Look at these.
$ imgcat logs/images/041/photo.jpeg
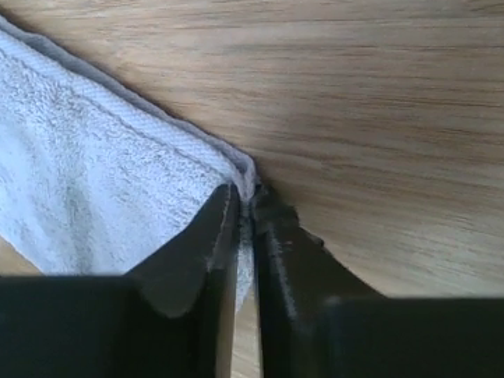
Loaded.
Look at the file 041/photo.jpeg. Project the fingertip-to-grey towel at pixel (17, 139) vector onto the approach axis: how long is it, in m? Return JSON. {"estimate_m": 0.057}
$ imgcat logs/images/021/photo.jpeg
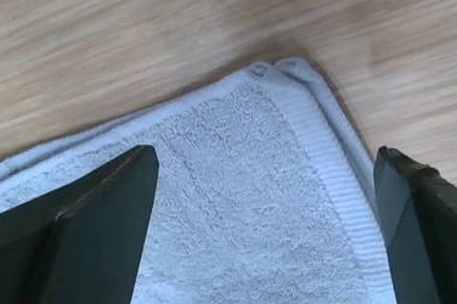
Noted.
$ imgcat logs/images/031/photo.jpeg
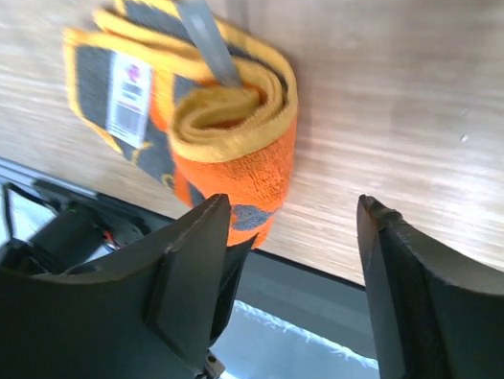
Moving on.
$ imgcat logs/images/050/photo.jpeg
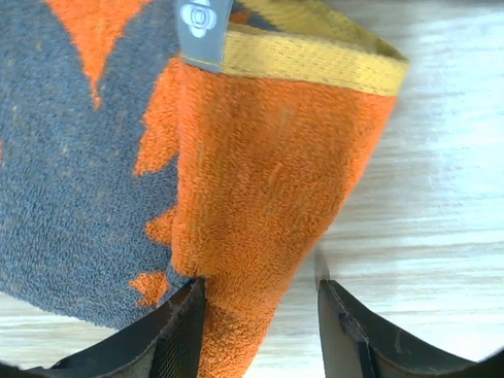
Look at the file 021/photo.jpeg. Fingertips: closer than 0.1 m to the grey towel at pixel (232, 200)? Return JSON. {"estimate": true}
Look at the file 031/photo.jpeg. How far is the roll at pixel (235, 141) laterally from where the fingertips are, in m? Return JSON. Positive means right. {"right_m": -0.024}
